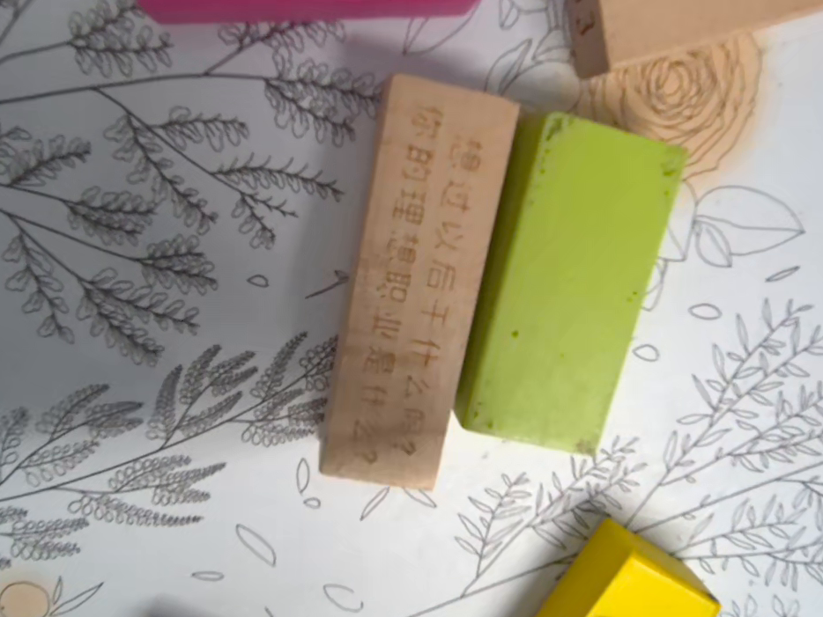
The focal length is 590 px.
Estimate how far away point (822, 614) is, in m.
0.155
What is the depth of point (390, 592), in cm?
14.5
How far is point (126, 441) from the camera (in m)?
0.132
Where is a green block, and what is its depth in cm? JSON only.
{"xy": [593, 182], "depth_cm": 11.2}
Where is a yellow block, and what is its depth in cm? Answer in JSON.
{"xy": [628, 586], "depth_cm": 13.2}
